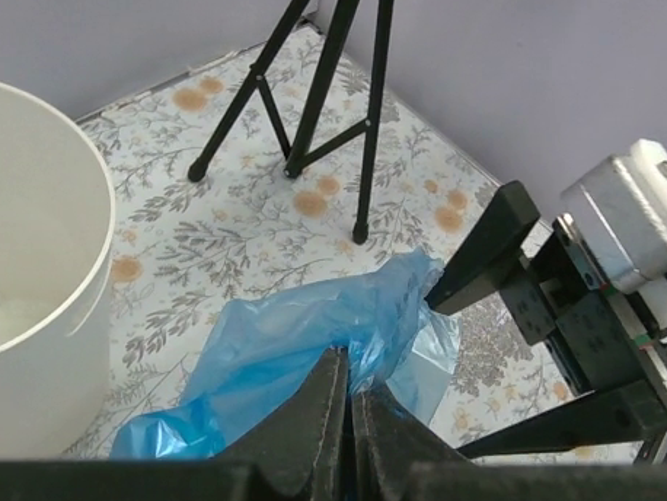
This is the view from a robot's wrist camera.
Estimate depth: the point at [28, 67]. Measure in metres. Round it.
Depth: 0.59 metres.
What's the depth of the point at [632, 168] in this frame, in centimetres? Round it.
About 18 centimetres from the camera.
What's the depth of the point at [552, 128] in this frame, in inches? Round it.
Depth: 30 inches.
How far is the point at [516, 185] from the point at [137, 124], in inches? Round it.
roughly 21 inches
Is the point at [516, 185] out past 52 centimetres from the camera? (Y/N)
N
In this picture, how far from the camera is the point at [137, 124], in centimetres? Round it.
Maybe 68 centimetres.
